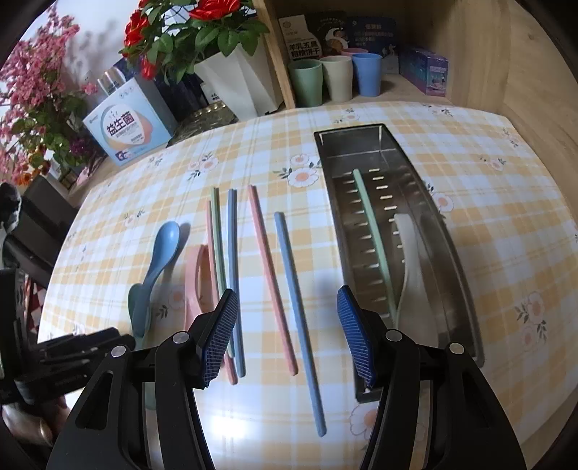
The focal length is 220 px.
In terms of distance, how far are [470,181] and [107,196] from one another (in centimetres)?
74.1

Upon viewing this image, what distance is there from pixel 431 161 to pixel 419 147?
3.3 cm

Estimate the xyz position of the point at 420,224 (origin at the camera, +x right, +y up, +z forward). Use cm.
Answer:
(13.6, 1.6, 19.5)

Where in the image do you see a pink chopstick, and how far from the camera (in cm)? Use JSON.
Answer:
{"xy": [271, 278], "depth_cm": 21.0}

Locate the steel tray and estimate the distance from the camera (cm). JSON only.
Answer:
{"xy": [451, 252], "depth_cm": 13.9}

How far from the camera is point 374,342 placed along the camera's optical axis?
7.5 cm

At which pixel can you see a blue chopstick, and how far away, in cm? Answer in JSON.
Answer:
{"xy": [296, 307], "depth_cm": 19.2}

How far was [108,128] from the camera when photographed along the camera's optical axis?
46.0cm

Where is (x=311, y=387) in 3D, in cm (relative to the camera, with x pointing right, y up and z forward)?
(2.1, -11.8, 15.2)

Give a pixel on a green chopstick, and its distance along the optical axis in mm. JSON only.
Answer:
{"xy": [377, 238], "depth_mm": 206}

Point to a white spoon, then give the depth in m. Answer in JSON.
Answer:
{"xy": [408, 252], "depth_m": 0.170}

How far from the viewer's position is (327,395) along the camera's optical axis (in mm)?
145

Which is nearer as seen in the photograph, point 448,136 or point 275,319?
point 275,319

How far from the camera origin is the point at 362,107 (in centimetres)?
35.3

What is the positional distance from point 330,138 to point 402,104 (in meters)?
0.24

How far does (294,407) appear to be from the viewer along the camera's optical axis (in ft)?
0.47

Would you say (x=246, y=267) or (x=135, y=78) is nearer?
(x=246, y=267)

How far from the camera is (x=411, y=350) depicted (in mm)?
66

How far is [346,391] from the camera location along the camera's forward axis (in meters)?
0.14

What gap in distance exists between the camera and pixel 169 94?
0.51 m

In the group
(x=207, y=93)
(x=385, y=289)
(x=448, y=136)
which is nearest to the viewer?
(x=385, y=289)

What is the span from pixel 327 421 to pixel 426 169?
30.2 cm
